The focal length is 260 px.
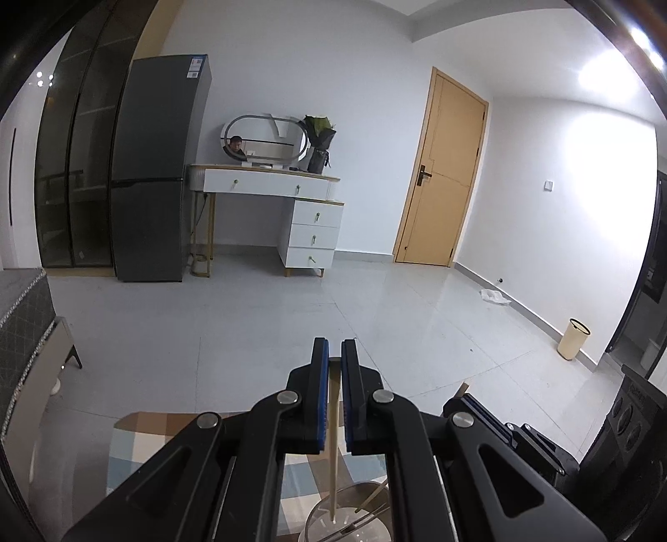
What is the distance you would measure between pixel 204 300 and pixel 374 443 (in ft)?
4.78

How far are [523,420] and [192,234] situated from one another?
2383 mm

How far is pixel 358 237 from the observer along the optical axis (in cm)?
233.8

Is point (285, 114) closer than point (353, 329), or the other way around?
point (353, 329)

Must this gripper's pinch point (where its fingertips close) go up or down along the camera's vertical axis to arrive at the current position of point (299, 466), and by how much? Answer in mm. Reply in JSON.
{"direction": "down", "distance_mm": 265}

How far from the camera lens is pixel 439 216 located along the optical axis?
2544 millimetres

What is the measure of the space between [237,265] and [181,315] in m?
0.72

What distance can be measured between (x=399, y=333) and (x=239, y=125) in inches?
69.10

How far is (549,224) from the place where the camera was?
1.73 meters

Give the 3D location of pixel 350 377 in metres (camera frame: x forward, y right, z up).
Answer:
(0.097, 0.007, -0.037)

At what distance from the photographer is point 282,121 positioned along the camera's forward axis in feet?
5.21

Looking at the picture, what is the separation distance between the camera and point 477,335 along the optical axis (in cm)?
153.6

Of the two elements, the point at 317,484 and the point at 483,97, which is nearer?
the point at 317,484

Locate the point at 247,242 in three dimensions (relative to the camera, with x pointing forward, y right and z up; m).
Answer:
(2.008, -0.692, 0.339)

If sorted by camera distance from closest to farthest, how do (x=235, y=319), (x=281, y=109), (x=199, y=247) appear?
(x=235, y=319)
(x=281, y=109)
(x=199, y=247)

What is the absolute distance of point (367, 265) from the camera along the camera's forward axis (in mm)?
2351

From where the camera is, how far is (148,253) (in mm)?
1248

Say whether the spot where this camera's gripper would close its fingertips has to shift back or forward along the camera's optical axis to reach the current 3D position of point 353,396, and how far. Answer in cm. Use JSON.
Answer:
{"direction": "back", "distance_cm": 4.4}

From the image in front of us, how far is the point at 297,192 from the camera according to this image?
4.845 ft

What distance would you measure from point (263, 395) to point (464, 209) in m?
2.82

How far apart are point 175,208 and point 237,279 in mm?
627

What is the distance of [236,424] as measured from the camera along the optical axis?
0.07 meters

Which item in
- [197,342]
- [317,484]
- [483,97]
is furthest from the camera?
[483,97]

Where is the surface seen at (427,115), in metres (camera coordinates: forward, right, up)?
(1.946, 0.900, 1.606)

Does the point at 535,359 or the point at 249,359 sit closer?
the point at 249,359

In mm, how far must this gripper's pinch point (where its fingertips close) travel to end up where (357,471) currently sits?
362

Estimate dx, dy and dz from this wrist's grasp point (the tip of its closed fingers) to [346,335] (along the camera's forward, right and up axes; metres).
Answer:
(1.183, 0.073, -0.229)
